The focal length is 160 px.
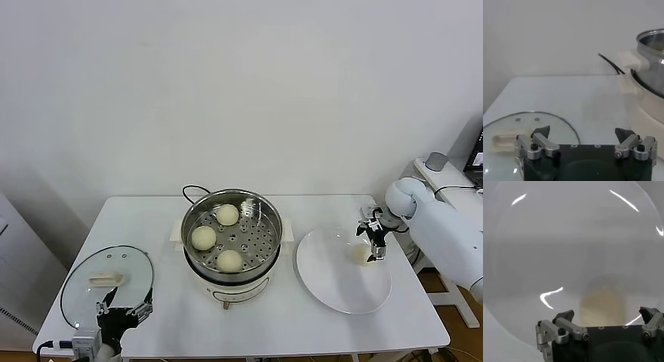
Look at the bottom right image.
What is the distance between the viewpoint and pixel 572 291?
280mm

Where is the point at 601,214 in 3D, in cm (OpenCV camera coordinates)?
(4.8, -9.6, 27.0)

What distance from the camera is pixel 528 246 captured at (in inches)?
10.87

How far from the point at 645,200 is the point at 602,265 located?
13.5 centimetres

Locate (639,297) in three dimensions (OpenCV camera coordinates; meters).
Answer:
(0.119, 0.047, 0.276)

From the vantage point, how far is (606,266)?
0.276m

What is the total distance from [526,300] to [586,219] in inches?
6.60

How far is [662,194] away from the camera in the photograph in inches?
10.95

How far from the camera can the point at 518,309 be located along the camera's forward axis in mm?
281

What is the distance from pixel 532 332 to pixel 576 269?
5.04 inches

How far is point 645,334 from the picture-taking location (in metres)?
0.137

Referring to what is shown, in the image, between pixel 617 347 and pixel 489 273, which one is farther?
pixel 489 273

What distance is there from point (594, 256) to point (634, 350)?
7.00 inches

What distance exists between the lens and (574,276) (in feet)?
0.913

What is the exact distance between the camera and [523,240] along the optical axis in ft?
0.903

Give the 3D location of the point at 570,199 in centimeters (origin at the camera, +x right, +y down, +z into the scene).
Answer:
(-0.3, -11.7, 27.0)

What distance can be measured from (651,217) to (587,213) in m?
0.111

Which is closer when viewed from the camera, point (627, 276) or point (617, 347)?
point (617, 347)

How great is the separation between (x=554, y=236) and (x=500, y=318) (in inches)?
6.32

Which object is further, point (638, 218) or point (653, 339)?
point (638, 218)

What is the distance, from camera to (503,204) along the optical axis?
26.6 centimetres
